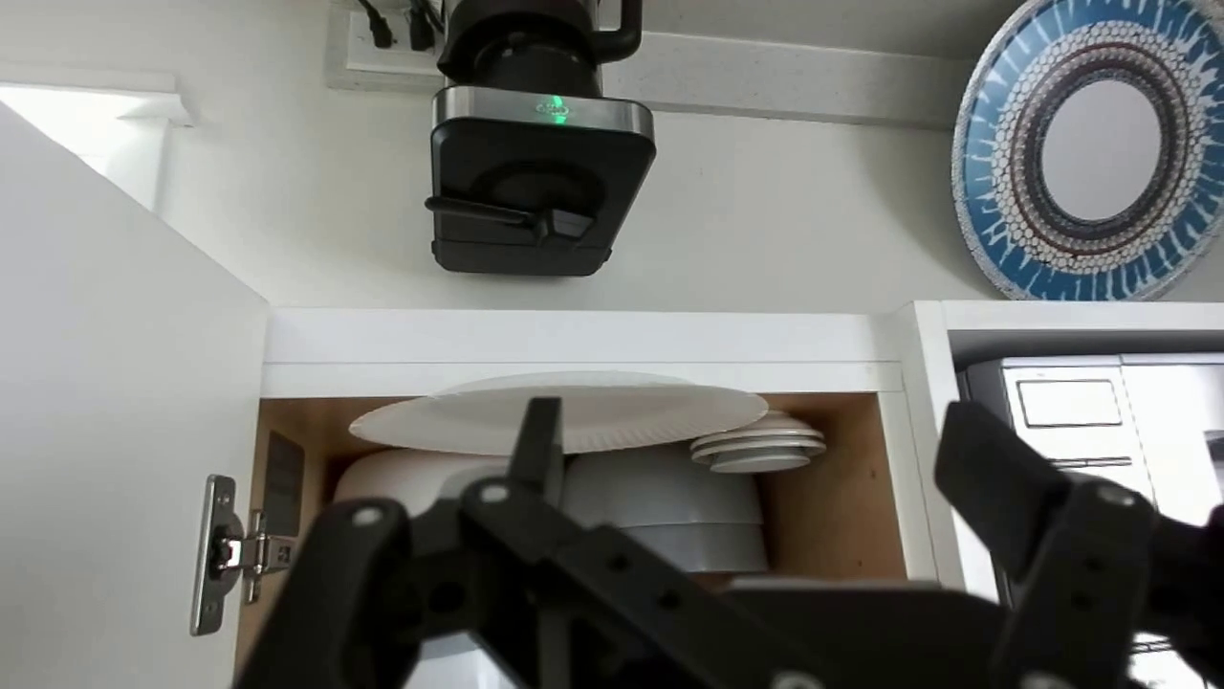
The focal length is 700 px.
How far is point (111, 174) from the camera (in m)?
0.712
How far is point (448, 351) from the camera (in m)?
0.386
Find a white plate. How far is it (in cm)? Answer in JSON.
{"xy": [626, 410], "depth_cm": 41.0}
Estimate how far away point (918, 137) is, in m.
0.932
